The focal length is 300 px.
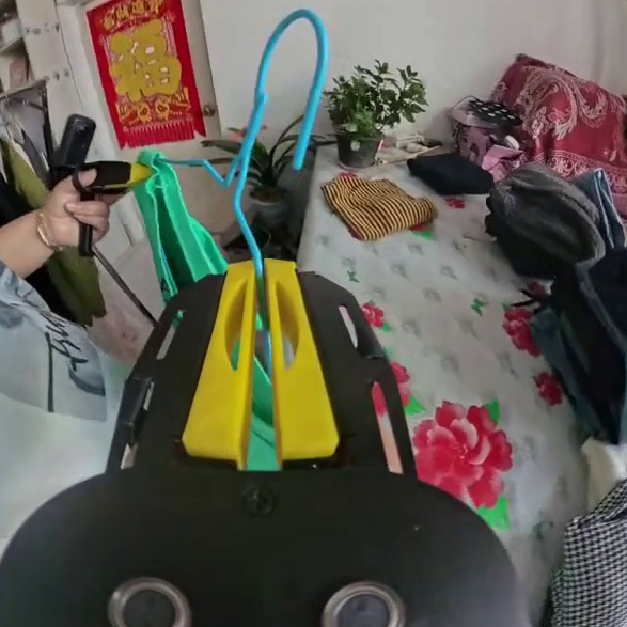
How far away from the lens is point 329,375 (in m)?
0.079

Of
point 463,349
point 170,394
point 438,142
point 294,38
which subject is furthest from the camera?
point 438,142

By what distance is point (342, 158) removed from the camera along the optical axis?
1.020 m

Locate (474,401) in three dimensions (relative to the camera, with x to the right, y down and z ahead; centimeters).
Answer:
(22.8, 12.4, 39.3)

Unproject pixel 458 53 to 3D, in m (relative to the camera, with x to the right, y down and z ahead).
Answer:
(0.759, -1.141, 1.007)

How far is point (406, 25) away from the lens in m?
0.938

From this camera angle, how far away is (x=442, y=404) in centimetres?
39.0

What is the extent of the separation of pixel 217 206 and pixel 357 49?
1.104 meters

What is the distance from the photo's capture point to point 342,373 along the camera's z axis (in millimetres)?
80

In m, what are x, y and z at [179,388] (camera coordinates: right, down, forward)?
(-0.033, 0.020, 0.070)

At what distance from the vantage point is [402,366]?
1.412ft

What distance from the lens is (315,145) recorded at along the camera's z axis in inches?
48.04

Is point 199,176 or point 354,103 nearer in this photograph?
point 354,103

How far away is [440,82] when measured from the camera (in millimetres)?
1108

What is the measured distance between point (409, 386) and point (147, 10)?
6.580 feet

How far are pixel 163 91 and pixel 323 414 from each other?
1.909 m

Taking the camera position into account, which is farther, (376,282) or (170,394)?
(376,282)

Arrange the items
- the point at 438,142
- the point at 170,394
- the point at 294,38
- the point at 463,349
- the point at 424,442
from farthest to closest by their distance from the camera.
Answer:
the point at 438,142, the point at 294,38, the point at 463,349, the point at 424,442, the point at 170,394

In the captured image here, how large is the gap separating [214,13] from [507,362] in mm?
1718

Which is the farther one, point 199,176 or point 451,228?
point 199,176

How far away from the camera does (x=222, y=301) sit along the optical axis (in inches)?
3.77

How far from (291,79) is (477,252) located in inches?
43.57

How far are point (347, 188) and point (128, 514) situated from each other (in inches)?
34.23
